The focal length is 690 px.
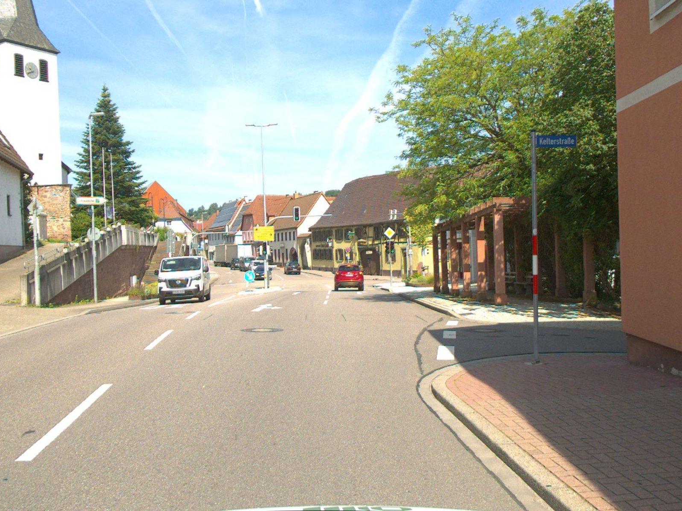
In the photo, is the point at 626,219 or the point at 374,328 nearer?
the point at 626,219

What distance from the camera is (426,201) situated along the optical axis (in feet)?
83.3

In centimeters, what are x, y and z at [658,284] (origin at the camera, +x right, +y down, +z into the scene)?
(363, 32, 799)

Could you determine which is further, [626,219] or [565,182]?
[565,182]

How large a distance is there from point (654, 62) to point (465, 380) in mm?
4071

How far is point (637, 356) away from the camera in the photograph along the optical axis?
8.81 m

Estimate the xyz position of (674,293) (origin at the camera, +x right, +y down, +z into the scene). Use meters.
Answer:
(3.61, 0.39, 7.57)

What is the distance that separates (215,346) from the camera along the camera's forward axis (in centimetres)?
1126

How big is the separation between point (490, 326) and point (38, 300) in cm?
1442

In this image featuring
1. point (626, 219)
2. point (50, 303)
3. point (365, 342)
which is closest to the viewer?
point (626, 219)

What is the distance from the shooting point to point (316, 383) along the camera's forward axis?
8.01 metres

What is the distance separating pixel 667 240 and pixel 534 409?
2746 mm

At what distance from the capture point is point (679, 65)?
725 cm

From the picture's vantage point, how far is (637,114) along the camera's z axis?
838cm

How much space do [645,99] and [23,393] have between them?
7827 millimetres

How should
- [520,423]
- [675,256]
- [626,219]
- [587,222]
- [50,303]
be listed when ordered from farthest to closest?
[50,303]
[587,222]
[626,219]
[675,256]
[520,423]

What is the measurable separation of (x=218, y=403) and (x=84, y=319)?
12.1 meters

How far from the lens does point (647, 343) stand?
845cm

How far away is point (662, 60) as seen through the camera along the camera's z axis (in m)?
7.64

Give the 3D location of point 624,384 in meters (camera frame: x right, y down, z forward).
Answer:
(2.92, 1.27, 7.19)

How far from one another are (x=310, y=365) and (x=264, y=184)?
44.8 m

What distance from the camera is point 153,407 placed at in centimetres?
675

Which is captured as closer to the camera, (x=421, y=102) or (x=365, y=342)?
(x=365, y=342)
